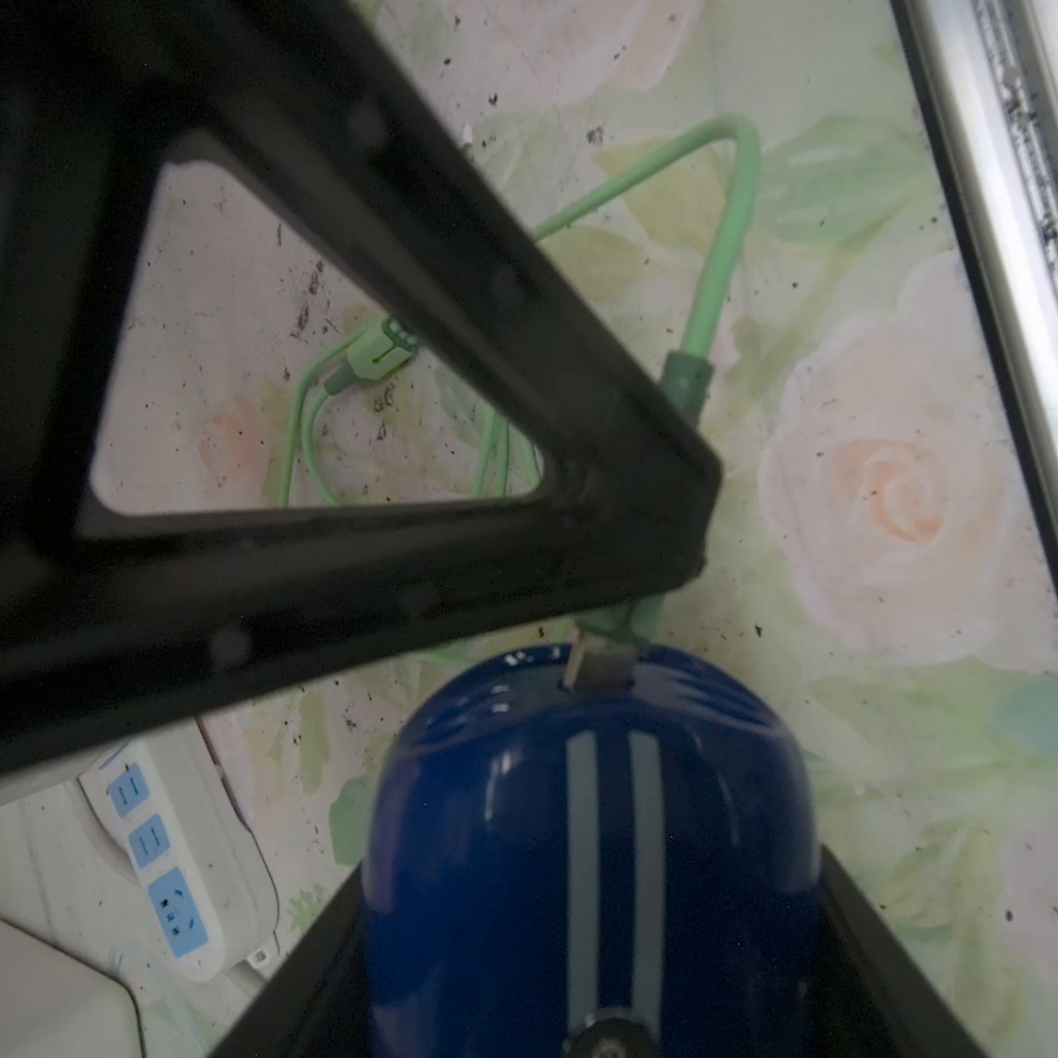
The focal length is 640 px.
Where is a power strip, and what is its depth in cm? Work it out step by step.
Pixel: (159, 797)
Opposite edges: (139, 881), (246, 828)
Size in pixels = sqrt((246 - 139)^2 + (881 - 828)^2) = 119 px
True size: about 5.6 cm
Depth = focal length * true size / size in pixels = 640 * 5.6 / 119 = 30.1 cm
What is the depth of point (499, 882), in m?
0.07
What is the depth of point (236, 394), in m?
0.28
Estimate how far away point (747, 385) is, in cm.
17.9
